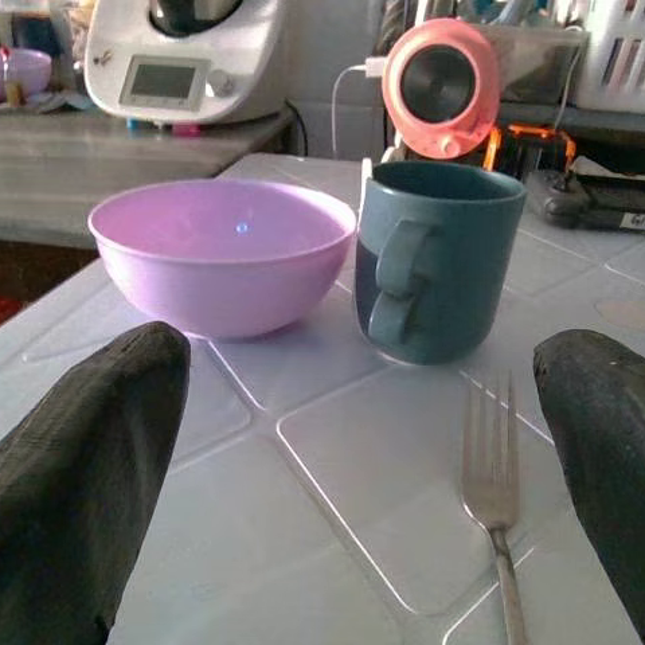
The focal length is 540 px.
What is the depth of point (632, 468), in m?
0.07
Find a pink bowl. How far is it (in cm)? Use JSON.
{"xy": [233, 276], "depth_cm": 24.5}
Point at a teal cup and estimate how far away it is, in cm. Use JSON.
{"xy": [440, 222], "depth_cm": 23.6}
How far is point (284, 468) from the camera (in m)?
0.22
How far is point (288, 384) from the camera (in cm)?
27.0
